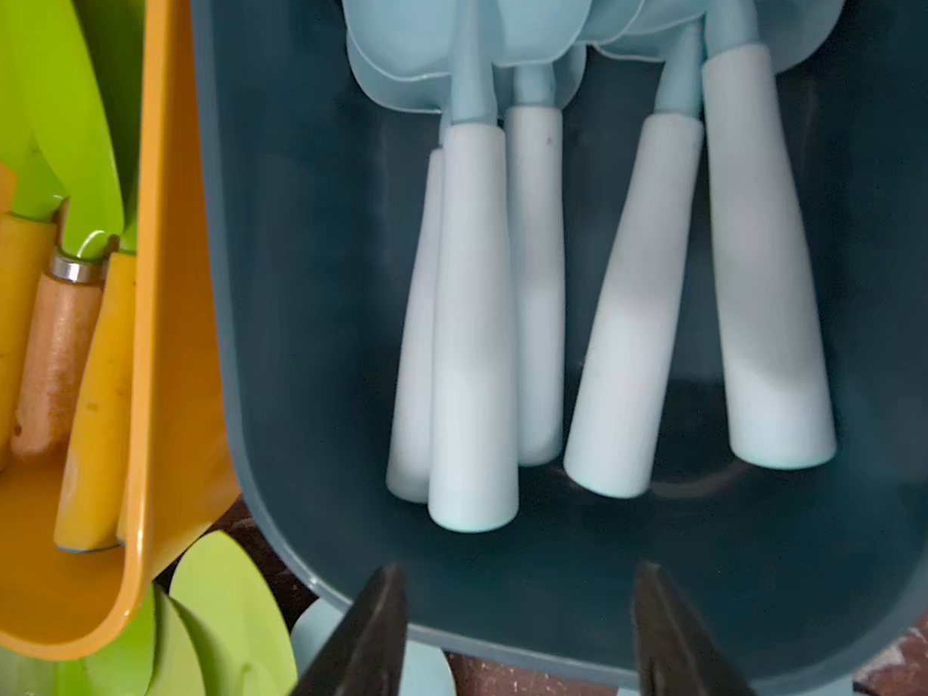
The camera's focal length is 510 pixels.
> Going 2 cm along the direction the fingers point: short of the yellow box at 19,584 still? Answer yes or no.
Yes
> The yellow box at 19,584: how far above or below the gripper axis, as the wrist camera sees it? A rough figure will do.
Down by 8 cm
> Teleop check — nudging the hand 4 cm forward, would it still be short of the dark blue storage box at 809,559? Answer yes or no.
No
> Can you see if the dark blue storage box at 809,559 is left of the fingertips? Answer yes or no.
No
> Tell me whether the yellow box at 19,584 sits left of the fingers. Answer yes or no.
Yes
